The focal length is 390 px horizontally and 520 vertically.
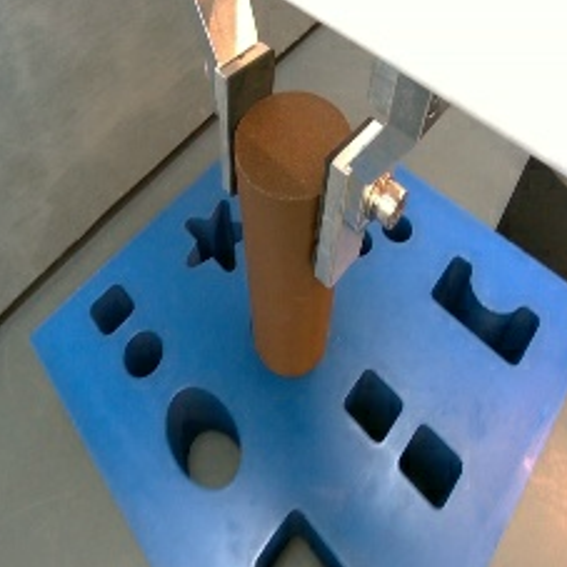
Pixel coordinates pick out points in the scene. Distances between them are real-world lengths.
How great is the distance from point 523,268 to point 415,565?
14.2 centimetres

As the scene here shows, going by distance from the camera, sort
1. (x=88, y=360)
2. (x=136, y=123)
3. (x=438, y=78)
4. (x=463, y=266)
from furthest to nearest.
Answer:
(x=136, y=123)
(x=463, y=266)
(x=88, y=360)
(x=438, y=78)

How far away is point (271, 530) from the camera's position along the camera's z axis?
0.564 feet

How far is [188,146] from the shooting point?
36.2 centimetres

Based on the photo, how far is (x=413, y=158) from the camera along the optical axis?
0.348 metres

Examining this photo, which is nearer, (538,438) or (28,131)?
(538,438)

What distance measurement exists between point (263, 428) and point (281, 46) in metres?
0.321

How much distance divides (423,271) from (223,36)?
154mm

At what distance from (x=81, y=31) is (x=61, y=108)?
5.1 centimetres

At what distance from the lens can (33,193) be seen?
29.0 centimetres

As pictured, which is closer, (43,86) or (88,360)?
(88,360)

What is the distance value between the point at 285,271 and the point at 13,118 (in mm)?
260

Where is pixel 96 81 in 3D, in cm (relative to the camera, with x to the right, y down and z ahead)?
(-15.4, -12.5, 31.4)

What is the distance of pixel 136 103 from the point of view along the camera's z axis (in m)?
0.332

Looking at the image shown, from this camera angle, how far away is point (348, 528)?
0.563 feet

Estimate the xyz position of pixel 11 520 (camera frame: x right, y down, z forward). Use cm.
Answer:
(-16.3, 10.7, 22.2)

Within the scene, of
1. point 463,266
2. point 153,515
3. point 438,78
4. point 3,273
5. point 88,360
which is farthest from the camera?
point 3,273

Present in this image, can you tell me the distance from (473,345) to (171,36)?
31.0cm

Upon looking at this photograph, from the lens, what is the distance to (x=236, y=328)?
0.718 feet

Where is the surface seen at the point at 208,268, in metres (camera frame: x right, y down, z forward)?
(-0.046, -0.007, 0.238)

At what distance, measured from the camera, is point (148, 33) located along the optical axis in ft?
1.106

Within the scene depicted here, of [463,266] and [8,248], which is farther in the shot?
[8,248]

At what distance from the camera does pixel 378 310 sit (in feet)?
0.725
